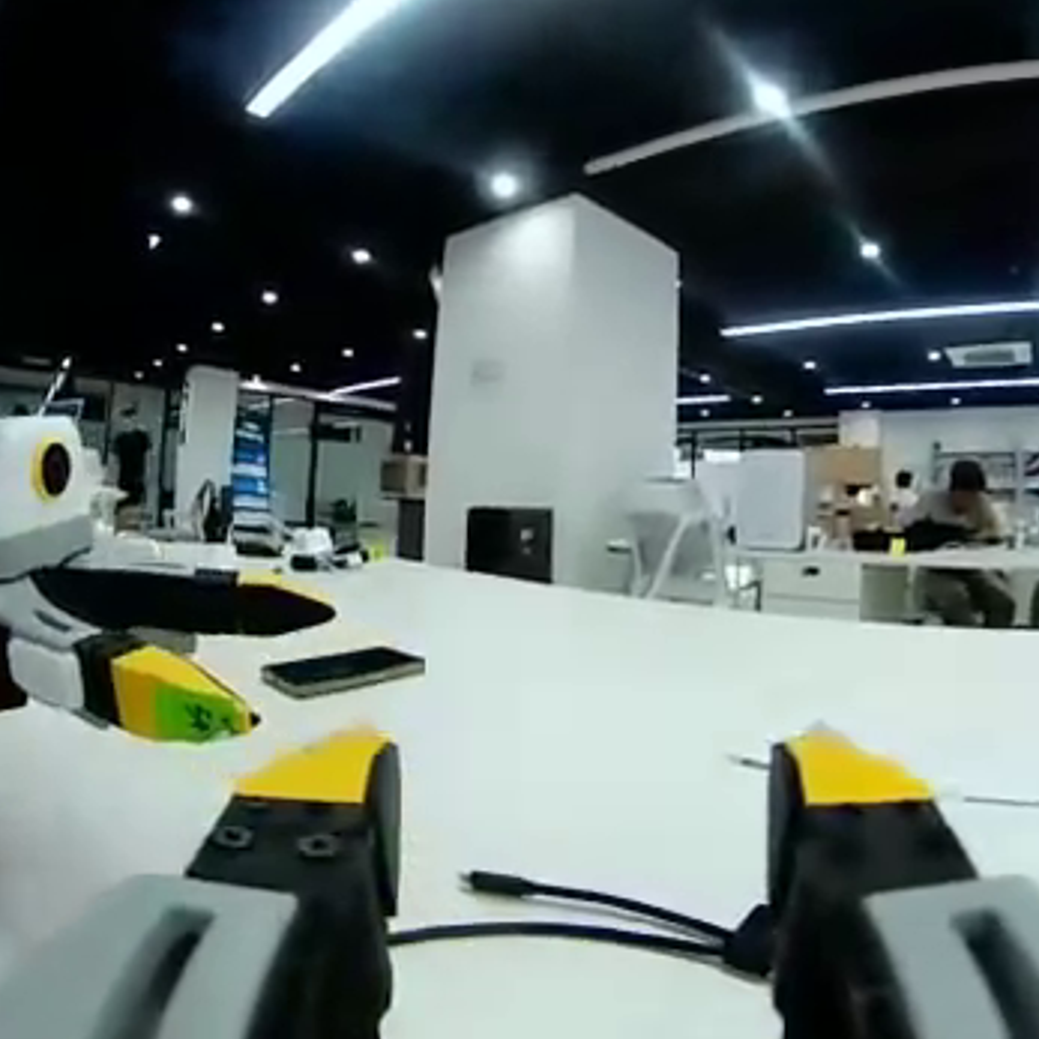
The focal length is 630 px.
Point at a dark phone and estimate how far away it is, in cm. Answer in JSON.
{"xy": [360, 666], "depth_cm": 58.3}
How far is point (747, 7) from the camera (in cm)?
192.3
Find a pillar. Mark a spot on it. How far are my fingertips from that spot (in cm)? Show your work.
Where the fingertips would meet: pixel (630, 697), depth ≈ 12.8 cm
Pillar: pixel (552, 387), depth ≈ 300.2 cm
Ahead = object depth - fingertip depth = 300.2 - 12.8 = 287.4 cm
Right of the fingertips ≈ -13.4 cm
Down from the fingertips ≈ -30.7 cm
Straight-line distance = √(ahead² + right² + down²) = √(287.4² + (-13.4)² + (-30.7)²) = 289.3 cm
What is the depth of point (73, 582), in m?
0.21
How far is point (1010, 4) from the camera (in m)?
1.55
